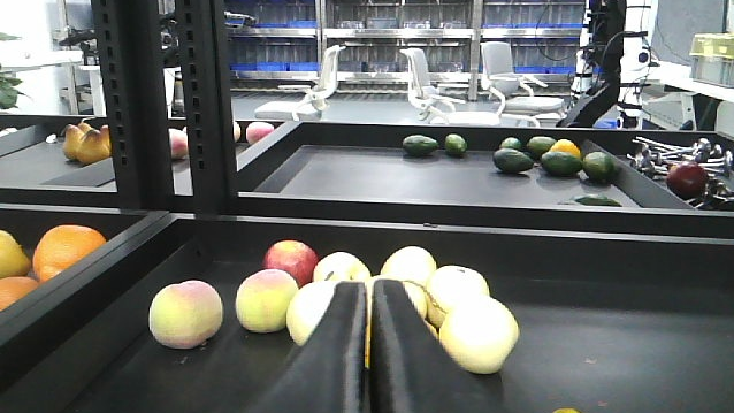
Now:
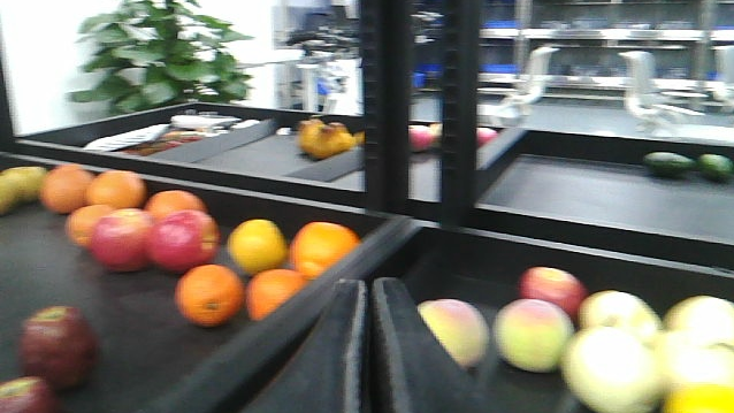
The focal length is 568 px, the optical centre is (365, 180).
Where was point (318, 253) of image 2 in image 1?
[59, 257]
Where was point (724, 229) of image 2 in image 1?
[451, 195]
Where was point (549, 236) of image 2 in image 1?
[299, 214]
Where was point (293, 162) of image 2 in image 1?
[57, 169]
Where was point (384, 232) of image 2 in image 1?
[135, 229]
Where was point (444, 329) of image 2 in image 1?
[177, 308]
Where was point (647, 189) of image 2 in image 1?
[400, 168]
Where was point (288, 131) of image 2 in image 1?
[55, 138]
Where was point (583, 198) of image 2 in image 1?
[345, 180]
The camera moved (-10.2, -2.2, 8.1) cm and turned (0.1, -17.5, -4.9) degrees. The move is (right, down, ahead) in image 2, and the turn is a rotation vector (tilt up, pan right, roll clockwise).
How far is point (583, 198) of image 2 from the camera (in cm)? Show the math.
Same point in image 1: (345, 180)
Lens distortion: small
Without the rotation = (345, 180) rotated by (-0.1, 17.5, 4.9) degrees = (522, 187)
Disparity in x = 522 - 583 = -61 px
Pixels from centre = 522 - 365 = 157 px
Depth = (focal length * move right - pixels from centre * move ahead) / disparity = (568 * (-10.2) - 157 * 8.1) / (-61) = (-5793.6 - 1271.7) / (-61) = -7065.3 / (-61) = 115.8 cm
